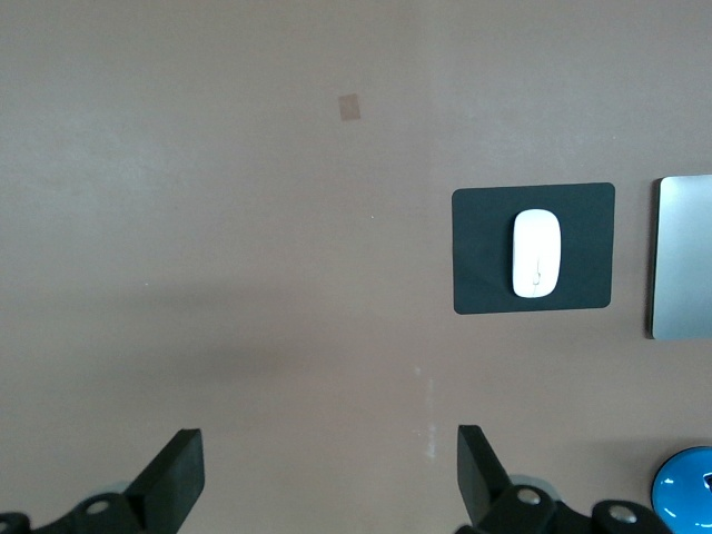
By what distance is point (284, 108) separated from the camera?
527 mm

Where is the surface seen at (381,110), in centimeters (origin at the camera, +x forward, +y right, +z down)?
(52.6, 2.6, -19.7)

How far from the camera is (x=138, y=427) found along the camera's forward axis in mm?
593

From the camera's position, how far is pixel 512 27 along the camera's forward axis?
510 mm

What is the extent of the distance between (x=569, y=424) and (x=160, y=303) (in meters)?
0.57

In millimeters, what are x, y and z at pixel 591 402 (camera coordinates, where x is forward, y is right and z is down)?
(581, 315, 177)

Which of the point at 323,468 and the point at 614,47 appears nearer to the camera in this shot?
the point at 614,47

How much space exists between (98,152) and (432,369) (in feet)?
1.68

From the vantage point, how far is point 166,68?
52.1 cm

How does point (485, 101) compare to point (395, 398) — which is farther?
point (395, 398)

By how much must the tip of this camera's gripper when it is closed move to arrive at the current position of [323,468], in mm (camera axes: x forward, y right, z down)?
(435, -40, 213)

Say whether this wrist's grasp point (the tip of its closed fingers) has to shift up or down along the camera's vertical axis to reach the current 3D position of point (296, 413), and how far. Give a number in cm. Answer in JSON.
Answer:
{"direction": "down", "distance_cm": 13.1}

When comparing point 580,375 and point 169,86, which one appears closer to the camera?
point 169,86

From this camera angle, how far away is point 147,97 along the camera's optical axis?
52.6cm

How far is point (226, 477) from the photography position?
603 millimetres

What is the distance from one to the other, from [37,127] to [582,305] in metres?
0.73

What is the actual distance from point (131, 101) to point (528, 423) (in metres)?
0.66

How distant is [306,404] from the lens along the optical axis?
0.58m

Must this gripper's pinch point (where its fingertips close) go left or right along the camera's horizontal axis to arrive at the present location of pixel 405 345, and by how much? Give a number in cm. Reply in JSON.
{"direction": "right", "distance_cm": 7.1}

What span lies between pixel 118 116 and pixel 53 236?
0.18 metres

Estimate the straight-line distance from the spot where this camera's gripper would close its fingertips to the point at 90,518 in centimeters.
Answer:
8.4

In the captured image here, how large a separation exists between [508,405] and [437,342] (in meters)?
0.13

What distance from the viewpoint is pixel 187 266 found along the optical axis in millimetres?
558

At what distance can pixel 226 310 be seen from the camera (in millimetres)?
566

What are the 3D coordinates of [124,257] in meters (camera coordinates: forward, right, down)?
(0.557, -0.306, -0.019)
